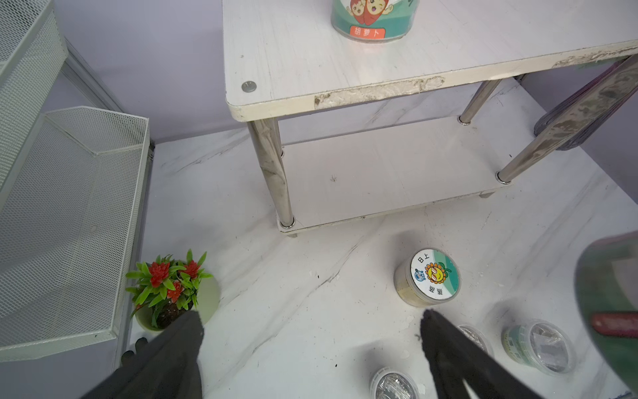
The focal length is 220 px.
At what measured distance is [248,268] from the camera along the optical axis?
1.512 feet

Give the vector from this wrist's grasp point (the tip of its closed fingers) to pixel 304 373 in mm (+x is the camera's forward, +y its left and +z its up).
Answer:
(283, 15, -230)

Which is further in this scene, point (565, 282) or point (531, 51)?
point (565, 282)

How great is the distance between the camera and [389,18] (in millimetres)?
196

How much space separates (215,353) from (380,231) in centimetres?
38.3

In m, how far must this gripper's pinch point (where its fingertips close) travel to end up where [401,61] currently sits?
0.21

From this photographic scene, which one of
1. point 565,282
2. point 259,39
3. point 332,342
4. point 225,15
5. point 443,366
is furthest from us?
point 565,282

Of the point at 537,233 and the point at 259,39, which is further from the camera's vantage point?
the point at 537,233

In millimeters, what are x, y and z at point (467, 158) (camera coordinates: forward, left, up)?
(497, -341, 80)

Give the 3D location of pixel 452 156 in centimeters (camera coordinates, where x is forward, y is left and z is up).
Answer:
(50.0, -30.9, 8.5)

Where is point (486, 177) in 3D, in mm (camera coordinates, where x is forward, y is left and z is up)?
(474, -367, 39)

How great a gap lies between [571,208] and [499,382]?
69.7 centimetres

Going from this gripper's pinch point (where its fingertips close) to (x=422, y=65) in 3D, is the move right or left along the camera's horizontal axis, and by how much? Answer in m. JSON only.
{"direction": "right", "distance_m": 0.095}

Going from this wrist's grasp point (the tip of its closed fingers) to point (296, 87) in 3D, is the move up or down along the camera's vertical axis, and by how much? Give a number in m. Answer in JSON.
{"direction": "up", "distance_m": 0.135}

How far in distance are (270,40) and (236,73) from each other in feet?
0.17

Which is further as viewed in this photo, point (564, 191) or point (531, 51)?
point (564, 191)

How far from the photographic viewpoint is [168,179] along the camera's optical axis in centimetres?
56.6

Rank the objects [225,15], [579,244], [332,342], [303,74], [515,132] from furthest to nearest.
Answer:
[515,132], [579,244], [332,342], [225,15], [303,74]

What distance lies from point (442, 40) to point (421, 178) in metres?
0.30

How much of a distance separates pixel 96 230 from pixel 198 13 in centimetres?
41.6

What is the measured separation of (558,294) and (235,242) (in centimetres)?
64.5

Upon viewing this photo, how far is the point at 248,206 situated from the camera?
0.53m

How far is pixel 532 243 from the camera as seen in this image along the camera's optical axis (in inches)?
18.59

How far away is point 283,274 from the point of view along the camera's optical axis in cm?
45.4

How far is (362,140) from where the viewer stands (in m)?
0.53

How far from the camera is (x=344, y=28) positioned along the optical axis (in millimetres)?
212

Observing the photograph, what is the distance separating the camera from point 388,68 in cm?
19.5
